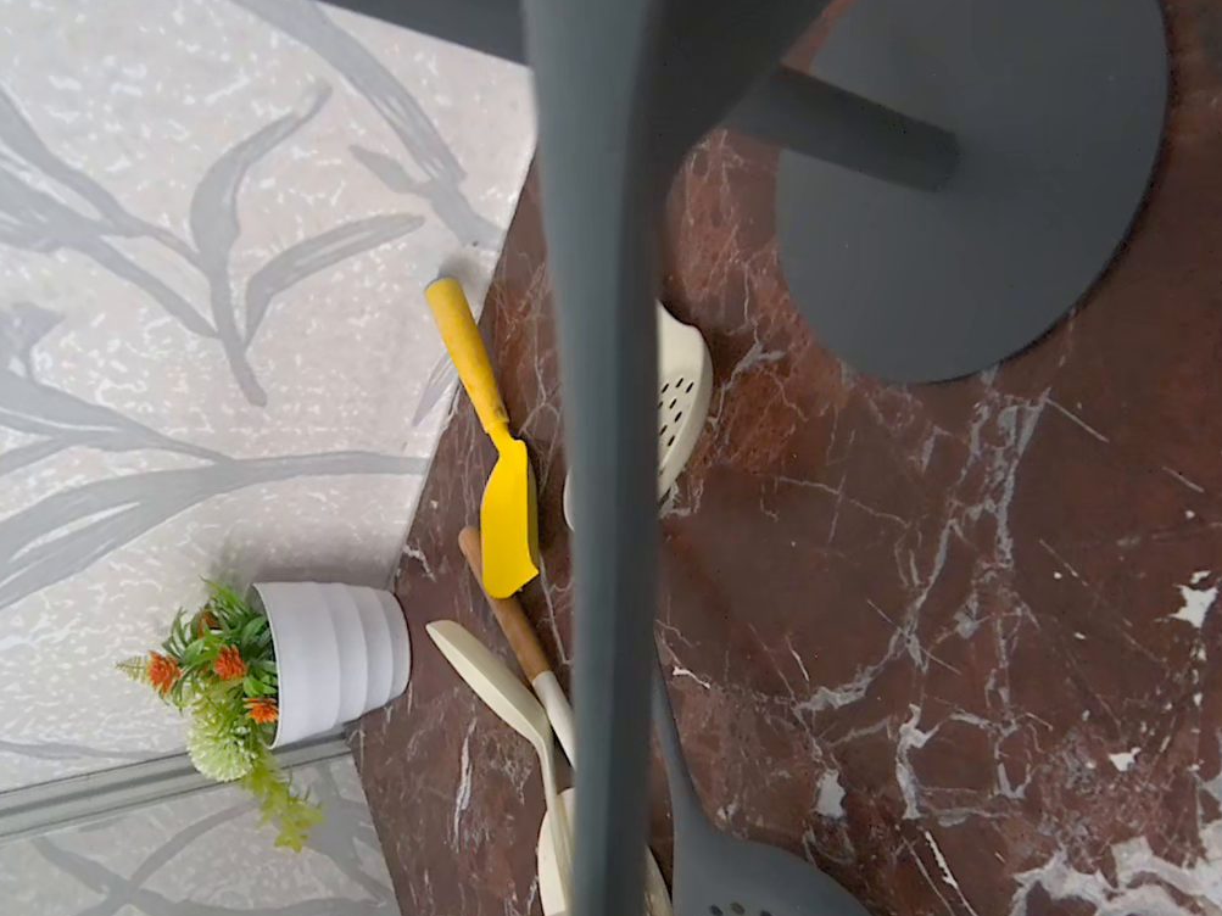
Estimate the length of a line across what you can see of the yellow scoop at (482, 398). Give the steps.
Actual size ≈ 19.1 cm
Edges: (460, 286), (519, 587)
Size in pixels = sqrt((519 - 460)^2 + (587 - 286)^2) = 307 px
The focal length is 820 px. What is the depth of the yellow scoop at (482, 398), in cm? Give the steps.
Depth = focal length * actual size / size in pixels = 820 * 19.1 / 307 = 51.0 cm
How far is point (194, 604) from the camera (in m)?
0.70
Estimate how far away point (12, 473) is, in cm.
53.5
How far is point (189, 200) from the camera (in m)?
0.46
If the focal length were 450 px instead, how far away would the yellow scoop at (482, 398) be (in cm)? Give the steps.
Depth = focal length * actual size / size in pixels = 450 * 19.1 / 307 = 28.0 cm
